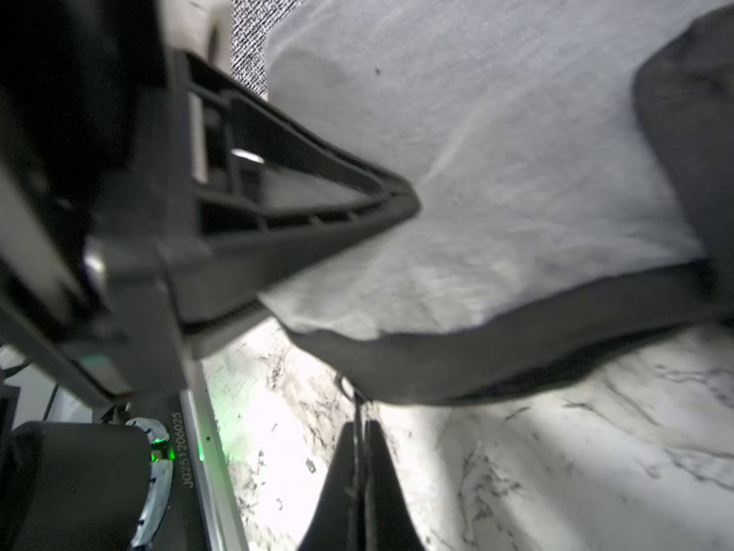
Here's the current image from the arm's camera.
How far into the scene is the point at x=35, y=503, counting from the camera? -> Looks like 129 millimetres.
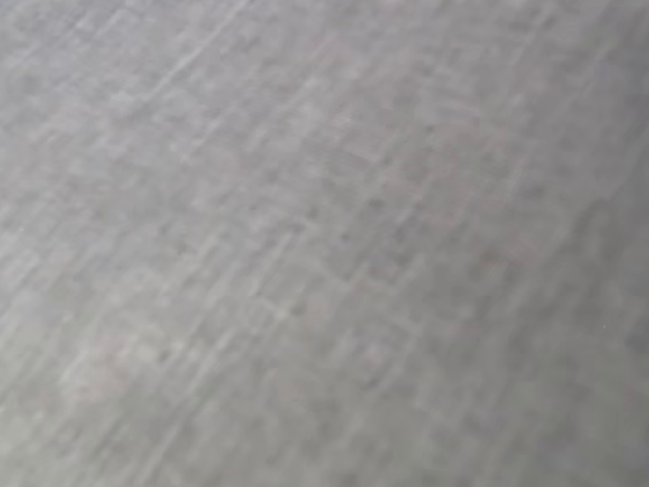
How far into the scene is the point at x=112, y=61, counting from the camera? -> Looks like 103 millimetres.
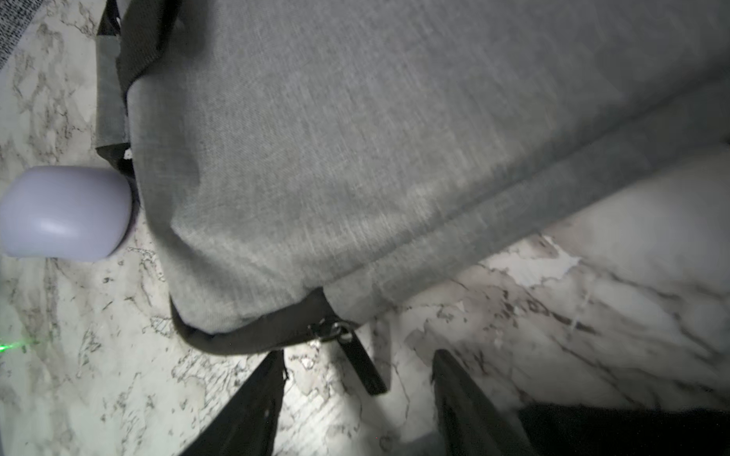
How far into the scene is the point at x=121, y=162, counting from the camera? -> Looks like 170 millimetres.
